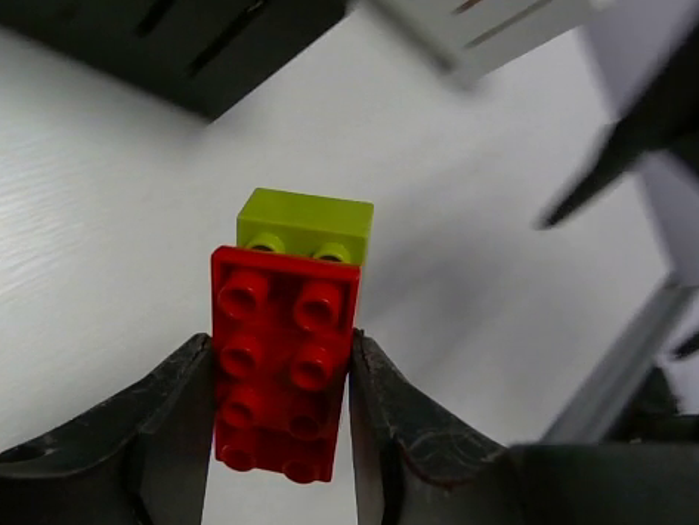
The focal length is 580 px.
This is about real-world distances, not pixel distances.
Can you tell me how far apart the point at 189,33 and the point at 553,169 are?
0.429m

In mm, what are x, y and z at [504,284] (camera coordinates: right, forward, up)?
(132, 508, -19)

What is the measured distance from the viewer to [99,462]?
0.215ft

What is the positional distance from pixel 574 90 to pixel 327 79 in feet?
1.186

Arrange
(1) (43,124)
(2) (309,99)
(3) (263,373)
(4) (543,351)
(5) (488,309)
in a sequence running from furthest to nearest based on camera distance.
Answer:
(4) (543,351)
(5) (488,309)
(2) (309,99)
(1) (43,124)
(3) (263,373)

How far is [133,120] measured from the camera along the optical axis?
0.313 metres

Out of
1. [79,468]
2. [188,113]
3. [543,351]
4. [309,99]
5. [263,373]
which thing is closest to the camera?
[79,468]

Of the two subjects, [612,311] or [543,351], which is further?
[612,311]

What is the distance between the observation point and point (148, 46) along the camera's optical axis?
279 mm

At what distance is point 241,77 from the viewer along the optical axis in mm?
297

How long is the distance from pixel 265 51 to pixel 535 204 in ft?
1.187

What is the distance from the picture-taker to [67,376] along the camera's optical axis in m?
0.265

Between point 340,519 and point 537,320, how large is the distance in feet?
0.885

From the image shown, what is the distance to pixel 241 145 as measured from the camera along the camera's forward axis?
1.171ft

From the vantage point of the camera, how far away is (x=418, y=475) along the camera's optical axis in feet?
0.198

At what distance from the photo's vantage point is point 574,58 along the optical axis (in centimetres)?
67.4

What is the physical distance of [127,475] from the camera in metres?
0.070

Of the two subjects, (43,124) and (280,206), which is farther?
(43,124)

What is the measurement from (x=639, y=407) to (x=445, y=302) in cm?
29.0

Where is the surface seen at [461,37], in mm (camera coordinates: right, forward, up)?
(86, 463, 174)

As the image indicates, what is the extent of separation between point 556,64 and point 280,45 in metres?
0.461

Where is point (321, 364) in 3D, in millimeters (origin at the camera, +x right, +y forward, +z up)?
(-6, 130, -23)

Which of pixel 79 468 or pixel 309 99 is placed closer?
pixel 79 468
